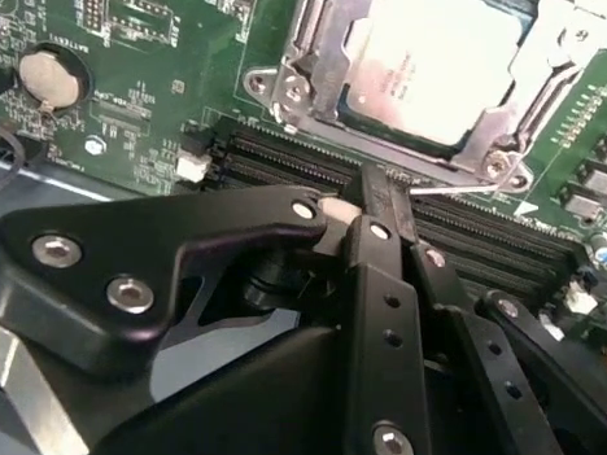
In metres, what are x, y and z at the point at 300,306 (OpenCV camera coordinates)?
(-0.001, 0.017, 0.111)

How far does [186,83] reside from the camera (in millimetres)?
175

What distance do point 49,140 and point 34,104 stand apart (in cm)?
1.7

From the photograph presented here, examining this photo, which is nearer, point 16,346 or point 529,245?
point 16,346

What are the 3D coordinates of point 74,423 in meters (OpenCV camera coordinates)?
(-0.028, 0.024, 0.064)

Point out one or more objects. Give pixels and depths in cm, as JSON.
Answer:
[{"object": "coin battery", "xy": [51, 75], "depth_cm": 17.5}, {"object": "cpu", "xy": [439, 51], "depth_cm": 14.4}, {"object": "thin metal lever", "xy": [458, 187], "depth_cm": 17.9}]

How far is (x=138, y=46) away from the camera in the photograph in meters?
0.169

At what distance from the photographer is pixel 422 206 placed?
0.611 ft

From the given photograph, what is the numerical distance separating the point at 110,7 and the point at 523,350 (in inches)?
6.04

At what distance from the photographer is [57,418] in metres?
0.066

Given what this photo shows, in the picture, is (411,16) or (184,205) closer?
(184,205)

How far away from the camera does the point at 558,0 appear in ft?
0.433

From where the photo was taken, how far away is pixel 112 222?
0.083m

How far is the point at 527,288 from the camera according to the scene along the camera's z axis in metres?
0.200

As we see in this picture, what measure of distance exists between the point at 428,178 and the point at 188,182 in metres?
0.084

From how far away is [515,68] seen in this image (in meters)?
0.144

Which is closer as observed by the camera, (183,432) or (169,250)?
(183,432)
